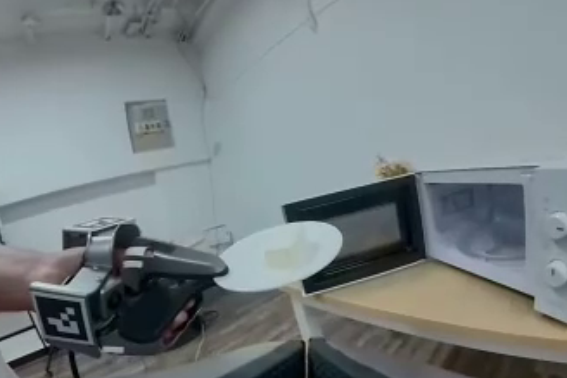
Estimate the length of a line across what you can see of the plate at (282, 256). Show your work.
Actual size ≈ 13.1 cm
Opposite edges: (224, 274), (341, 235)
Apparent size = √((341 − 224)² + (274 − 235)²) = 123 px
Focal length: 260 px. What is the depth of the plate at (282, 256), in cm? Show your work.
Depth = focal length × actual size ÷ apparent size = 260 × 13.1 ÷ 123 = 27.7 cm
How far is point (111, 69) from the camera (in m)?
2.114
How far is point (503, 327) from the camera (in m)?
0.351
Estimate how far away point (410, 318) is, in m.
0.469
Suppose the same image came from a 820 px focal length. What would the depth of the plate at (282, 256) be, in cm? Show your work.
Depth = focal length × actual size ÷ apparent size = 820 × 13.1 ÷ 123 = 87.3 cm
